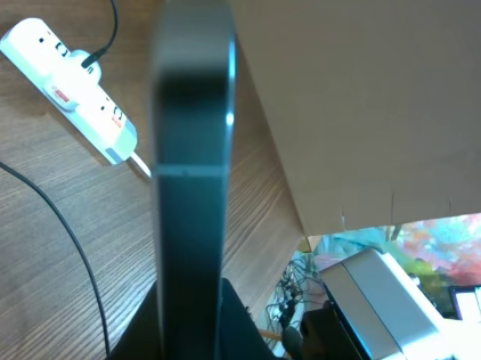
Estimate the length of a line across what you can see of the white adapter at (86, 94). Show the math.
Real span ≈ 20.3 cm
Opposite edges: (17, 24), (135, 145)
Apparent span = √((135 − 17)² + (145 − 24)²) = 169 px
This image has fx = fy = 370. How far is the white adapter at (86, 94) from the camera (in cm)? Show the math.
Distance from the camera = focal length × real span / apparent span = 370 × 20.3 / 169 = 44.4 cm
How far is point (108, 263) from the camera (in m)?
0.470
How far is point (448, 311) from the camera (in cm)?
211.1
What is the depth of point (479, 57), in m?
0.672
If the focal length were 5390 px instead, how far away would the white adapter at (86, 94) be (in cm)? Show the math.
Distance from the camera = focal length × real span / apparent span = 5390 × 20.3 / 169 = 647.4 cm
